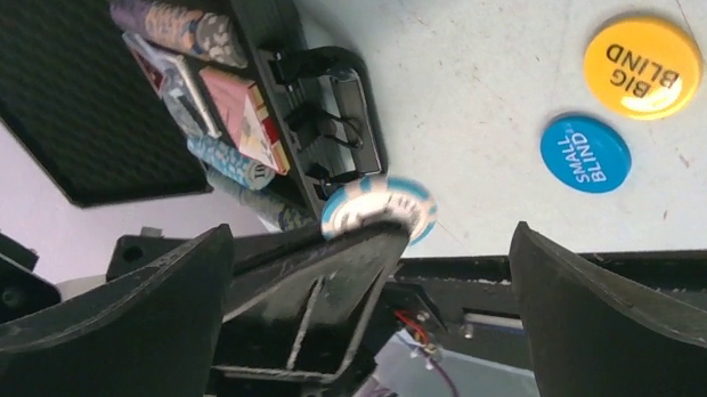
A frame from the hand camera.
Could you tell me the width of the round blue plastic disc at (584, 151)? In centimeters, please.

4.9

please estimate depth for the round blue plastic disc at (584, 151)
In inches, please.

10.6

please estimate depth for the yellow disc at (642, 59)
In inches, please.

8.6

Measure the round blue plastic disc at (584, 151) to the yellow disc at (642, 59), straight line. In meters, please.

0.064

